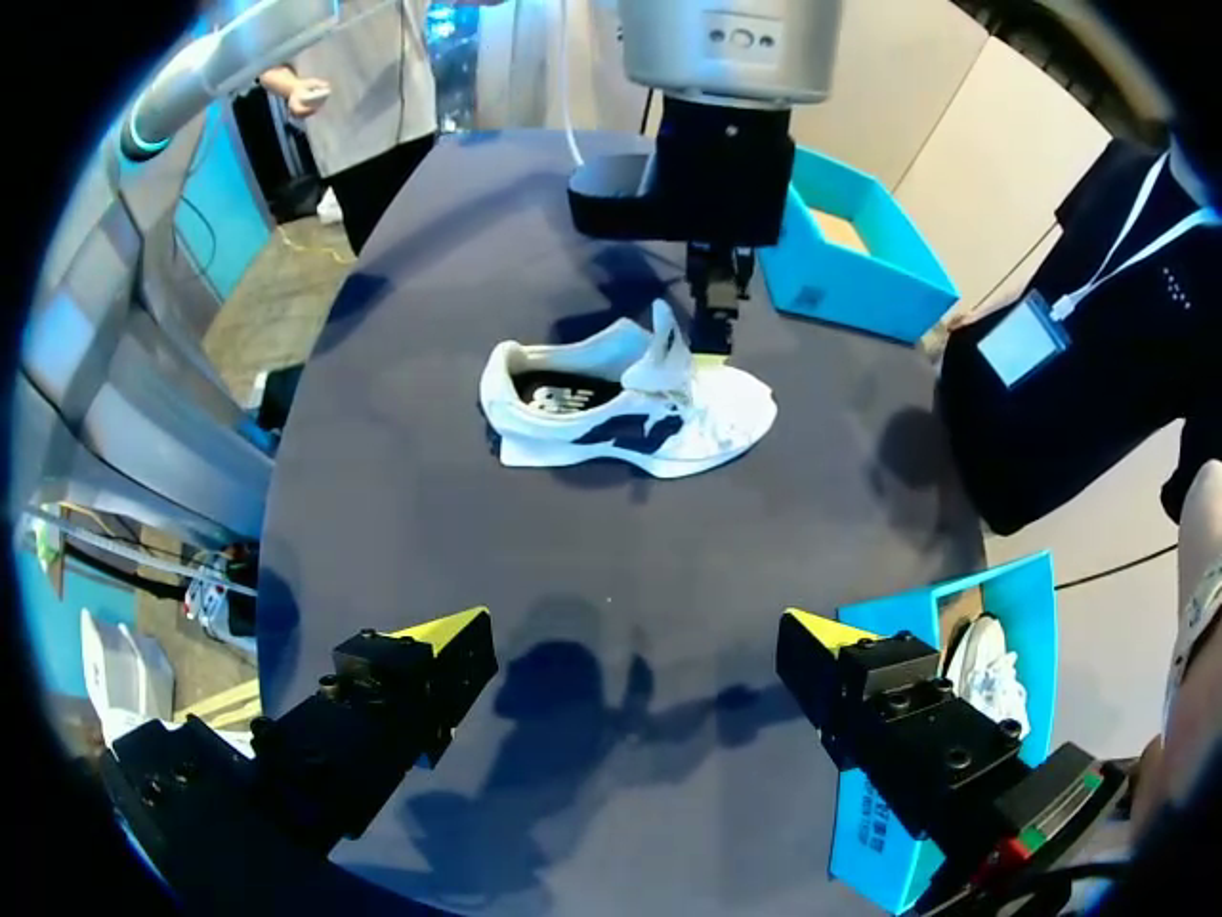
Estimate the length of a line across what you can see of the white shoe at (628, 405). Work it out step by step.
Physical size ≈ 13.8 cm
Opposite edges: (608, 330), (646, 470)
Apparent size = sqrt((646 - 608)^2 + (470 - 330)^2) = 145 px
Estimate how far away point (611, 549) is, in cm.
37.0
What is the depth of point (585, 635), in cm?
33.8
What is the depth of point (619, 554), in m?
0.37
